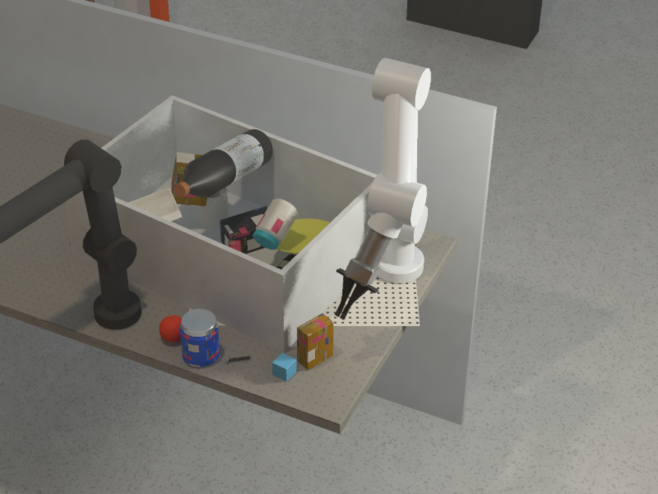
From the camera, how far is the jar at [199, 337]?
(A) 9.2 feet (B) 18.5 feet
(A)
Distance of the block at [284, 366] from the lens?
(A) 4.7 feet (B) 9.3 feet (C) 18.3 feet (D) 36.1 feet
(B)
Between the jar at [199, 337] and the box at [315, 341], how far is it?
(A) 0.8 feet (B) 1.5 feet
(A)
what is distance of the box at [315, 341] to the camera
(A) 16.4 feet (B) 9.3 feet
(B)
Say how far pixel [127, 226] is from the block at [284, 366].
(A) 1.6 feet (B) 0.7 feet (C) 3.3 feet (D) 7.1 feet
(A)
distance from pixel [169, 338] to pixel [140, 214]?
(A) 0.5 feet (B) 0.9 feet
(B)
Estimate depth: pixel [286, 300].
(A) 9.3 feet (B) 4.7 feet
(A)
